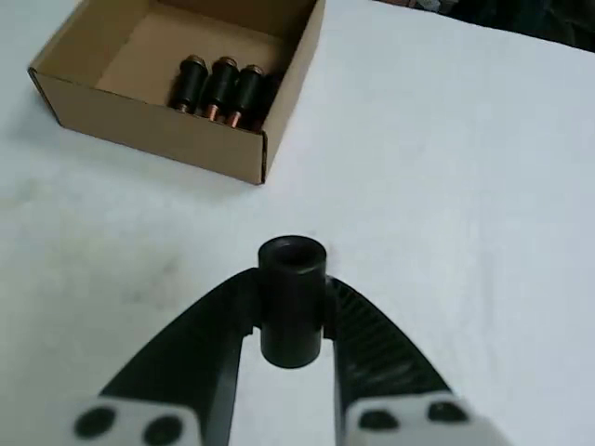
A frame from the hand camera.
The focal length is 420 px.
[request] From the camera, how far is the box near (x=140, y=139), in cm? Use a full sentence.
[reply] In camera coordinates, the box near (x=140, y=139) has a depth of 30.0 centimetres.
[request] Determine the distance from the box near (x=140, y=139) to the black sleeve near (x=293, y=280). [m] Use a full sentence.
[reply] Taking depth into account, the box near (x=140, y=139) and the black sleeve near (x=293, y=280) are 0.224 metres apart.
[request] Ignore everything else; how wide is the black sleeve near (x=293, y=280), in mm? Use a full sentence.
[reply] The width across the black sleeve near (x=293, y=280) works out to 21 millimetres.
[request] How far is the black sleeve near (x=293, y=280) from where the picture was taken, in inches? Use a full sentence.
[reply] Measured from the camera, the black sleeve near (x=293, y=280) is 4.8 inches away.
